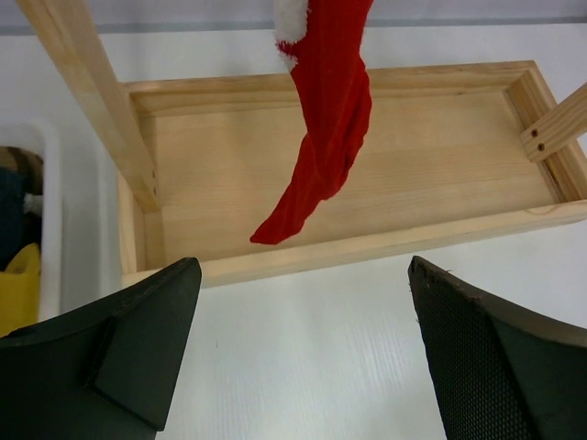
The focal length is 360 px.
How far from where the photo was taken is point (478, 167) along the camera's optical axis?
1.604 feet

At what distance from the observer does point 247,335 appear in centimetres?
37.0

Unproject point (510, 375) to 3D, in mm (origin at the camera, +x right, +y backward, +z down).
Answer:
(45, -75, 33)

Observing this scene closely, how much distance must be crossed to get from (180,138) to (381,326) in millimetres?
323

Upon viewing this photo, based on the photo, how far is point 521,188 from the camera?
0.487 m

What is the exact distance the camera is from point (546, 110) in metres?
0.487

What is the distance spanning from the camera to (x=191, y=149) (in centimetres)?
43.4

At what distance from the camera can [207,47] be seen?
50.5 centimetres

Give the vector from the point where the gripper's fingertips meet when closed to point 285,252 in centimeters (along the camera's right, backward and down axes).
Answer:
(-1.3, -20.7, 1.3)

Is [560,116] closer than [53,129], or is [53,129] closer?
[53,129]

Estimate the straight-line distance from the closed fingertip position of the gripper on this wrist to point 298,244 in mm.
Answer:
262

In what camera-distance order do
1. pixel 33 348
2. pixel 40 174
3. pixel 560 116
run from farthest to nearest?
1. pixel 560 116
2. pixel 40 174
3. pixel 33 348

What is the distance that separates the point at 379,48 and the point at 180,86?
0.320 metres

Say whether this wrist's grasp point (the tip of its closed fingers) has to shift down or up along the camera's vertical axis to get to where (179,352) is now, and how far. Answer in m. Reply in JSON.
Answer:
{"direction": "down", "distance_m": 0.028}

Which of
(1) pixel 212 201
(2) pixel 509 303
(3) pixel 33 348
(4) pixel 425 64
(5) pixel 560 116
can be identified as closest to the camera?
(3) pixel 33 348

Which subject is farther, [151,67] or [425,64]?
[425,64]

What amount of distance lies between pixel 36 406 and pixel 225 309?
1.053 ft

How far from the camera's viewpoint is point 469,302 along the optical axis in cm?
9.5

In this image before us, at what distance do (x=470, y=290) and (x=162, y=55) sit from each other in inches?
20.20

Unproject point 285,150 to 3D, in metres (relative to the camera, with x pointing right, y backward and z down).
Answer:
(-0.016, -0.454, -0.088)

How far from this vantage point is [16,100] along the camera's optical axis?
431mm

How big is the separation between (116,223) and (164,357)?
0.324m

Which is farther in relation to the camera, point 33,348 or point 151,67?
point 151,67

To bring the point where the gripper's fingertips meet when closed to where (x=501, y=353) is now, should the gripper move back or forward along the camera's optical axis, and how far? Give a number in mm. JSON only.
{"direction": "back", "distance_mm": 70}

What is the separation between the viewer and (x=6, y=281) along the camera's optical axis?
241mm

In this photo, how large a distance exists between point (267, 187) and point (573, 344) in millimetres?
384

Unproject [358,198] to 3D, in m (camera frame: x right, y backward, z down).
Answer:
(0.074, -0.444, -0.027)
